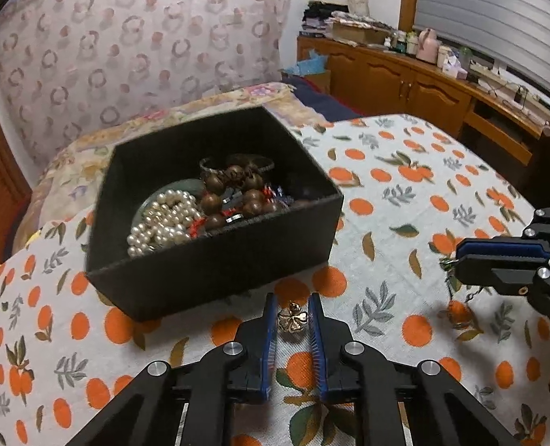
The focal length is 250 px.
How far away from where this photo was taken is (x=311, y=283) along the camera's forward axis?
0.146 meters

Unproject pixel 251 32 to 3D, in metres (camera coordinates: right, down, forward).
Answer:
(-0.217, -1.489, 1.517)

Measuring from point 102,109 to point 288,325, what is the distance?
79.27 inches

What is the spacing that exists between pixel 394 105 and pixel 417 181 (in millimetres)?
1358

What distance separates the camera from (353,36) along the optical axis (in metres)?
1.262

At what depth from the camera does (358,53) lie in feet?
4.248

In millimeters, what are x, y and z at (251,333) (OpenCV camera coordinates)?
(-10, 43, 89)

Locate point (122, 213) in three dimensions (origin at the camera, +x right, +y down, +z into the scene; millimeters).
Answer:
(-109, -9, 155)

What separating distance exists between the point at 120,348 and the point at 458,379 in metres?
0.204

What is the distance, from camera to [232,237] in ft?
0.344

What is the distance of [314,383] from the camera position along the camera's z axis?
0.106 meters

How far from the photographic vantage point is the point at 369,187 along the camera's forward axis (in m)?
0.206

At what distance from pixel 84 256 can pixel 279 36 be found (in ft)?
7.016

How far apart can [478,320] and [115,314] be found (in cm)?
24.3

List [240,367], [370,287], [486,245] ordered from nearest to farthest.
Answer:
[240,367], [486,245], [370,287]

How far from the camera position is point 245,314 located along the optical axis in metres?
0.134

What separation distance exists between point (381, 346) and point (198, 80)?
2039mm

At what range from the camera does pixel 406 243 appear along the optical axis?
16.3 cm

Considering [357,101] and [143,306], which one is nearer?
[143,306]

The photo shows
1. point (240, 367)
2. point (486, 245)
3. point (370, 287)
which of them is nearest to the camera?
point (240, 367)

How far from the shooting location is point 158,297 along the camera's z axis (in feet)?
0.377

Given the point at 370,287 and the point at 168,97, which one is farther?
the point at 168,97

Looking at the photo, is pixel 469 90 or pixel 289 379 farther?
pixel 469 90
